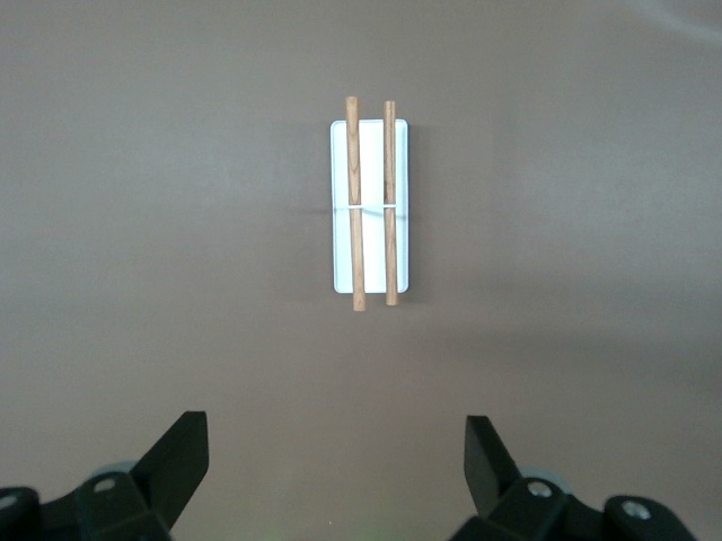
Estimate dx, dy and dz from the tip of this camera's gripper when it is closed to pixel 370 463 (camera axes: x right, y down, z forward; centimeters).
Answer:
(2.0, 22.6, 50.3)

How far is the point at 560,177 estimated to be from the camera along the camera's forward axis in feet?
1.989

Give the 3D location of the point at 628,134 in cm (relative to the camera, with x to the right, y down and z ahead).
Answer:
(36.4, -19.4, 59.6)

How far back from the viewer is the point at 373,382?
65.1 cm

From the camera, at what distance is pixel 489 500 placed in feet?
0.403

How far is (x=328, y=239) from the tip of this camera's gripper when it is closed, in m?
0.477

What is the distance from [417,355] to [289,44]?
472 mm

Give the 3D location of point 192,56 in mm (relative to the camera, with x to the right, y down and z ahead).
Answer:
(-237, -301, 598)

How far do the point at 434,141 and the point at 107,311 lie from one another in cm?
53.9

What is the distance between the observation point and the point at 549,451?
0.656m

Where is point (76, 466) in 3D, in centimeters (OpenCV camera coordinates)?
(-45.3, 30.0, 68.0)

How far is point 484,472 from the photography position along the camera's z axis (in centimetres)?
12.5

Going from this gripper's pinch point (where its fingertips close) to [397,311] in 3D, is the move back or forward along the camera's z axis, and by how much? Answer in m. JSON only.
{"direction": "forward", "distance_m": 0.472}

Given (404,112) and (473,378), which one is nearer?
(404,112)

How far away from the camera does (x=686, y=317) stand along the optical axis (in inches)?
24.63

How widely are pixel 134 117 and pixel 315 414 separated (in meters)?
0.501

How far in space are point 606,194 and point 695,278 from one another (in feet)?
0.588

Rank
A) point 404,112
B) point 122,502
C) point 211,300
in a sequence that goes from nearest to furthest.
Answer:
point 122,502, point 404,112, point 211,300

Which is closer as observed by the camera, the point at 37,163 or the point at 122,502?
the point at 122,502

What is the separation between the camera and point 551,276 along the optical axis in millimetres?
624

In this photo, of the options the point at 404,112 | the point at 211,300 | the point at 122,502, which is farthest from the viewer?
the point at 211,300

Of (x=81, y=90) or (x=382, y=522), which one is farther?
(x=382, y=522)

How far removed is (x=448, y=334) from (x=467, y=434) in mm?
488

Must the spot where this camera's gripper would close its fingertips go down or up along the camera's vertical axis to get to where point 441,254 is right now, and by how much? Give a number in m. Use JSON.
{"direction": "up", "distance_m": 0.092}

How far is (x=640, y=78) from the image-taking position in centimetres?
58.6

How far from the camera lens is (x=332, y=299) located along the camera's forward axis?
63.7 centimetres

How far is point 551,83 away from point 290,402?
586mm
